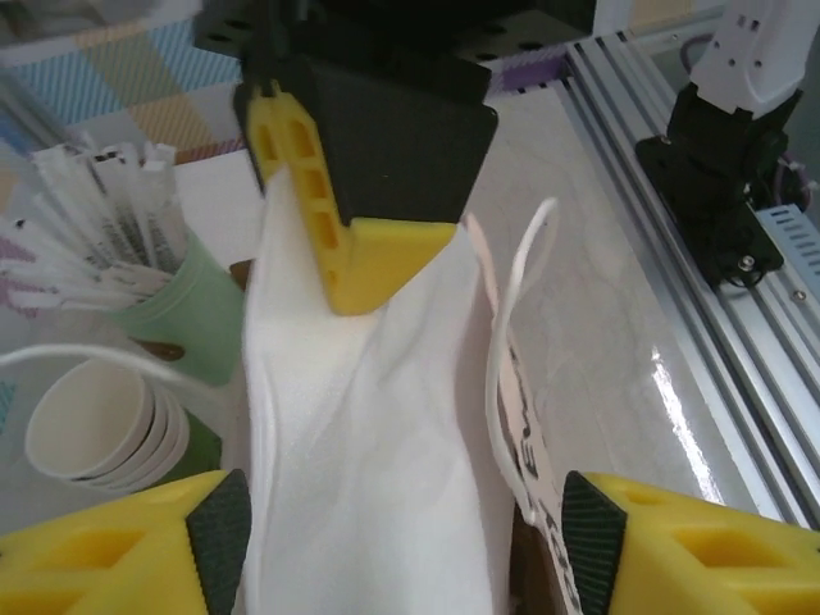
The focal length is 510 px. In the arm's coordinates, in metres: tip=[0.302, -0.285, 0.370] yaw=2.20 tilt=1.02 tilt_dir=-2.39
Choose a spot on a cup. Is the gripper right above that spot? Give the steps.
Cup: at (90, 423)
Where the gripper would land: (497, 586)
Gap right in the picture ≈ -0.268 m
Gap up in the picture ≈ 0.100 m
Picture right, in the arm's axes = (cos(yaw), sin(yaw)) = (cos(2.20), sin(2.20)) = (-0.589, 0.808)
Picture up, in the arm's axes = (-sin(yaw), cos(yaw)) = (-0.808, -0.589)
Move = gap right · picture right + gap up · picture up = -0.268 · (-0.589, 0.808) + 0.100 · (-0.808, -0.589) = (0.077, -0.275) m
New position = tip + move = (0.302, -0.285) + (0.077, -0.275) = (0.379, -0.560) m
Length of the move = √(0.077² + (-0.275)²) = 0.286 m
Lined up (within 0.02 m)? 0.286 ≥ 0.02, so no
